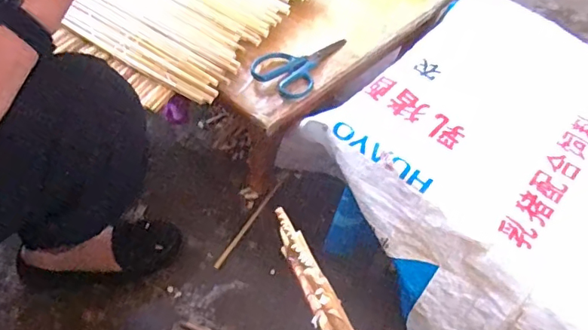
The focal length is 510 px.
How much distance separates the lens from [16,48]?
424 mm

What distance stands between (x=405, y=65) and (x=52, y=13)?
0.459 m

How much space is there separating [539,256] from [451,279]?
9.8cm

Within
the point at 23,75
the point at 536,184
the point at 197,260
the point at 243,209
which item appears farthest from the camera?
the point at 243,209

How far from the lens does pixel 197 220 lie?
0.888 m

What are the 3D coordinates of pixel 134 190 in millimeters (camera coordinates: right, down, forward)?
(-284, 45, 903)

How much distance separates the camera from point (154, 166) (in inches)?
37.04

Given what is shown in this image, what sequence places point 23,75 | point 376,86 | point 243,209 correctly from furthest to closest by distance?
1. point 243,209
2. point 376,86
3. point 23,75

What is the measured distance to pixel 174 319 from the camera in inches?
30.17

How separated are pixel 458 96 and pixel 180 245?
1.592ft

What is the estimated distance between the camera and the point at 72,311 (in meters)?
0.744

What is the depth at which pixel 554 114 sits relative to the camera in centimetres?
69.2

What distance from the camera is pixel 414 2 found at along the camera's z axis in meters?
0.906

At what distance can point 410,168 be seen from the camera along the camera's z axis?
1.991ft

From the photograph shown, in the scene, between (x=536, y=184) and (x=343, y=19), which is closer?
(x=536, y=184)

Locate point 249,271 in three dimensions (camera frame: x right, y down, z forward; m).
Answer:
(-0.071, 0.173, 0.819)

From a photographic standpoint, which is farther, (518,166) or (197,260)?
(197,260)

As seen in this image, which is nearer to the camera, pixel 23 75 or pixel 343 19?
pixel 23 75

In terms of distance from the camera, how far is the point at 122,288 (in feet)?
2.523

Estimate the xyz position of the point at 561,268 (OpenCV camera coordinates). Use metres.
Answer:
(0.294, 0.114, 0.553)

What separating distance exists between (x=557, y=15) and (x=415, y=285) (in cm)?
103.5

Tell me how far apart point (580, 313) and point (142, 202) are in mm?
682

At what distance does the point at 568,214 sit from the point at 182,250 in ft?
1.832
